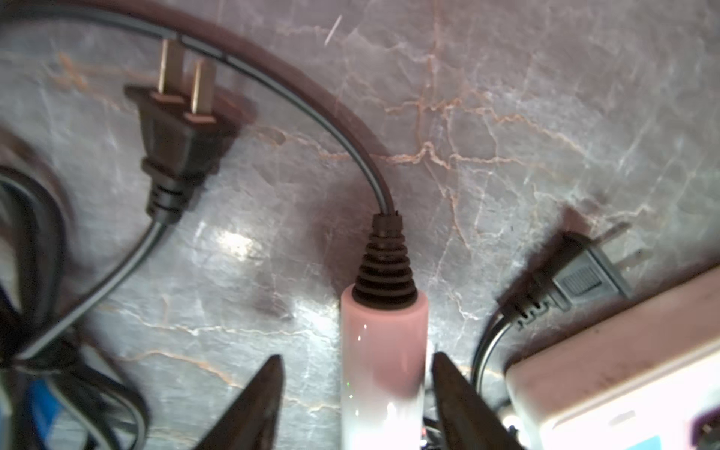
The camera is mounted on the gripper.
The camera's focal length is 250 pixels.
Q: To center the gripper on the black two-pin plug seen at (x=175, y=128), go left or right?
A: Left.
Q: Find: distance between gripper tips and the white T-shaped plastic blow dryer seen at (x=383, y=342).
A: 1.8 cm.
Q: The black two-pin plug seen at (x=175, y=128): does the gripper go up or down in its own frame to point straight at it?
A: Up.
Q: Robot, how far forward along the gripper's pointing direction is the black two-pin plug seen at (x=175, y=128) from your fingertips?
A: 1.8 cm.
